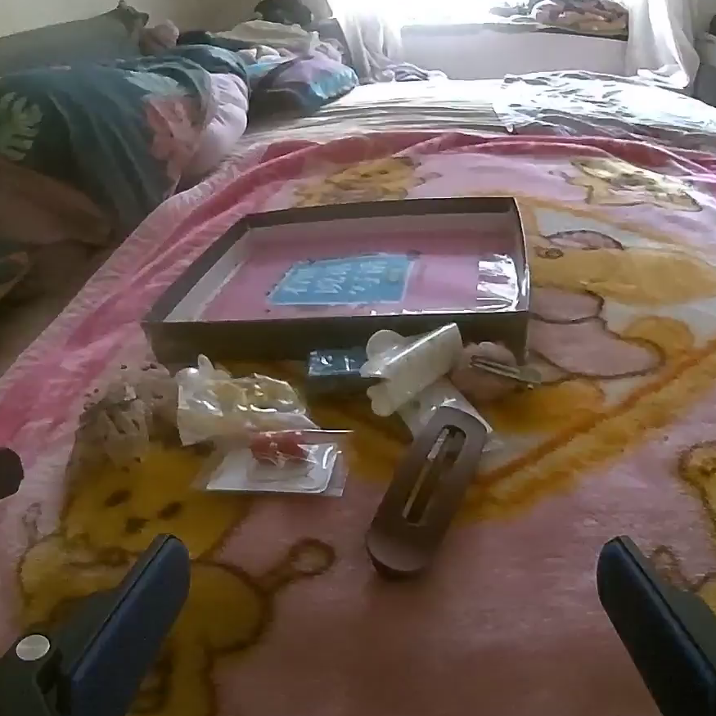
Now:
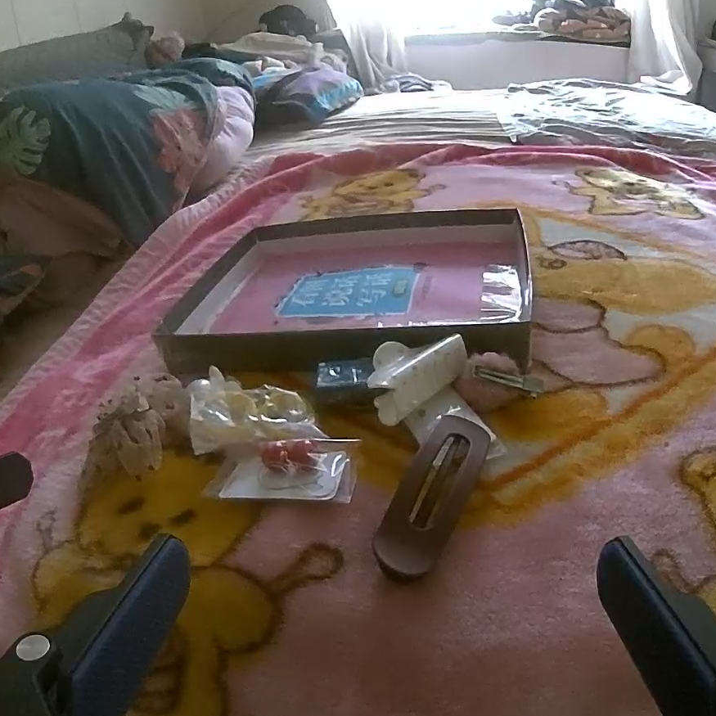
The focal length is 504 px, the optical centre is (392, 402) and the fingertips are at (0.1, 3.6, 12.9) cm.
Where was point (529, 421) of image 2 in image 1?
[525, 413]
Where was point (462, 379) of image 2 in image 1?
[458, 369]
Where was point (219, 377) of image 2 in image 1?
[208, 366]
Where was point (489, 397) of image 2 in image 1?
[485, 388]
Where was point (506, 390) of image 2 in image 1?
[503, 381]
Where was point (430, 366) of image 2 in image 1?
[425, 355]
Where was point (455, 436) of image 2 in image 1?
[450, 428]
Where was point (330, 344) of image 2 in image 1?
[322, 333]
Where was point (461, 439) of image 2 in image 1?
[456, 432]
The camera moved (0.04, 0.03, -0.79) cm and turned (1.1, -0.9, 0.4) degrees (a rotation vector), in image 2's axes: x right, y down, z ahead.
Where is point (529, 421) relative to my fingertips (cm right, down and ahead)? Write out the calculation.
Same point in image 1: (525, 413)
Lens distortion: small
With the camera's turn undone = (525, 413) rotated by (-1.1, 0.9, -0.4) degrees = (534, 422)
Shift in x = 534 - 529 = 5 px, too small to triangulate
Depth by eye ~ 30.1 cm
Right of the camera ~ 8.4 cm
Down from the camera ~ 1.1 cm
From the fingertips = (right, down, depth) - fingertips = (8.4, 1.1, 30.1) - (0.1, 3.6, 12.9) = (8.3, -2.5, 17.2) cm
If I closed now, would that point be between the fingertips? no
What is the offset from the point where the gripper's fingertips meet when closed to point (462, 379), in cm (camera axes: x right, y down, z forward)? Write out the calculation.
Same point in image 1: (458, 369)
Lens distortion: small
With the camera's turn undone = (458, 369) rotated by (-1.1, 0.9, -0.4) degrees = (466, 378)
Shift in x = 466 - 462 = 4 px, too small to triangulate
Depth by eye ~ 31.4 cm
Right of the camera = (x - centre x) * depth / focal length = (462 - 392) * 31.4 / 504 = 4.4 cm
Down from the camera = (y - centre y) * depth / focal length = (379 - 402) * 31.4 / 504 = -1.4 cm
From the fingertips = (right, down, depth) - fingertips = (4.4, -1.4, 31.4) - (0.1, 3.6, 12.9) = (4.3, -5.0, 18.5) cm
If I closed now, would that point be between the fingertips? no
